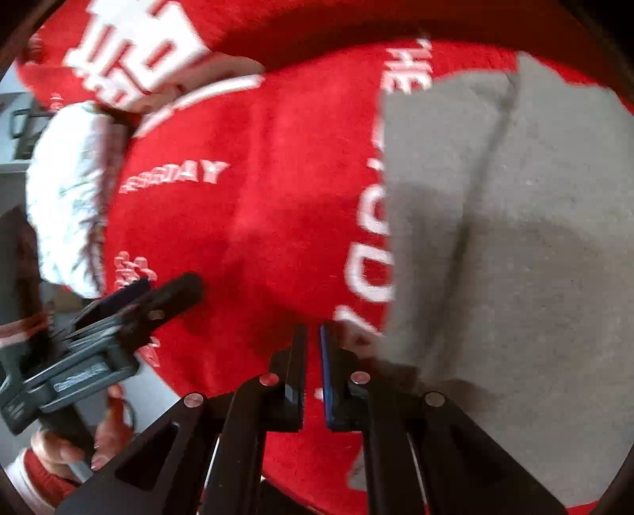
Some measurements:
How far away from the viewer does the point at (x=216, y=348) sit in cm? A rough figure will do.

20cm

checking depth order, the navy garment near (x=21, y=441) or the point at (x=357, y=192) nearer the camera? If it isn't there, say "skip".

skip

